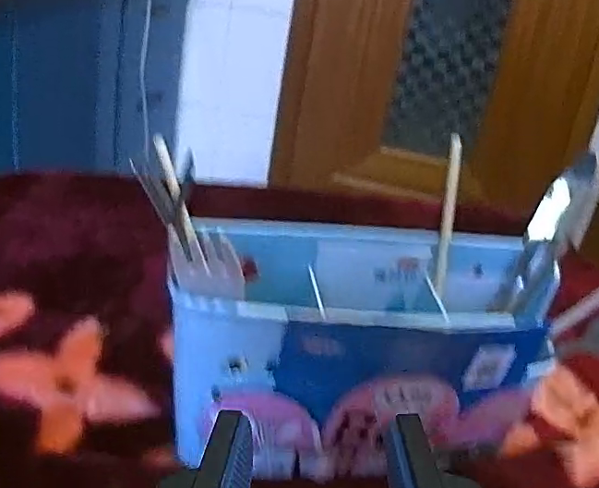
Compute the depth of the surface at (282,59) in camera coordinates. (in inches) 59.2 inches
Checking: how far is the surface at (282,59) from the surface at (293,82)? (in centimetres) 7.6 centimetres
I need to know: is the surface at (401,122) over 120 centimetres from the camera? Yes
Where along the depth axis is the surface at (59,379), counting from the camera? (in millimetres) 301 millimetres
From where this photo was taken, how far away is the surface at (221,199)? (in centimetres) 51.9 centimetres
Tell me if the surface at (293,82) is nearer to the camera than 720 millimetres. No
